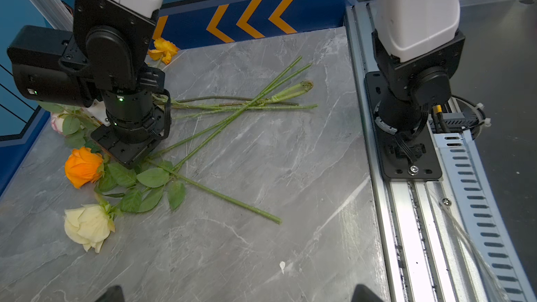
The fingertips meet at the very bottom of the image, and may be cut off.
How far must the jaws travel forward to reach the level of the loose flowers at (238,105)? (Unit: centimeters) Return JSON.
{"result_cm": 39.2}
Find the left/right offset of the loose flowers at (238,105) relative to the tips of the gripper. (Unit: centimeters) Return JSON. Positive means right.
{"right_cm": 0.6}
